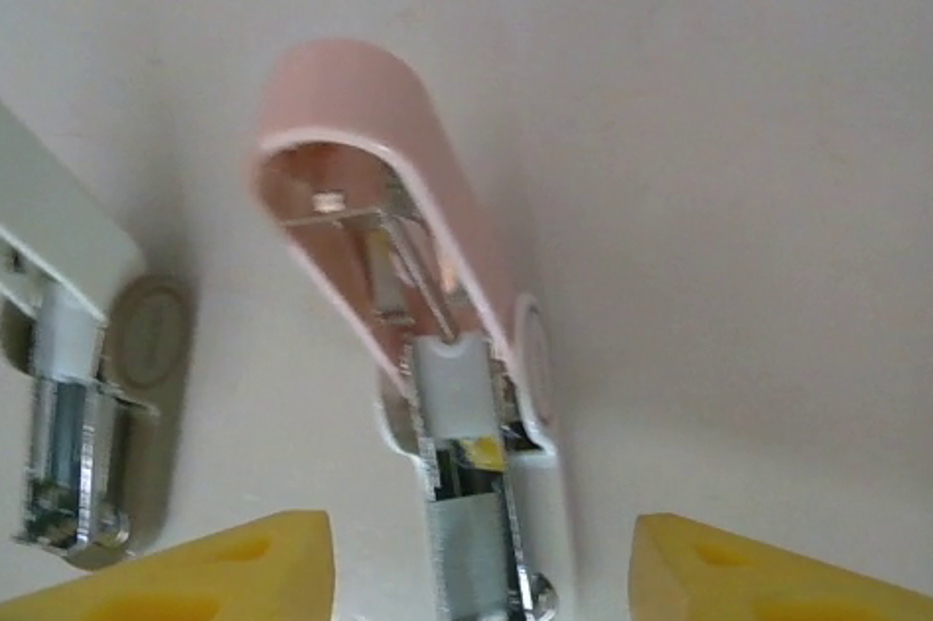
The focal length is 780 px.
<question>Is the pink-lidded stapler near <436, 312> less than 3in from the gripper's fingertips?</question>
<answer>yes</answer>
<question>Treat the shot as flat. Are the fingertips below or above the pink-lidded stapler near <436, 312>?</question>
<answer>below</answer>
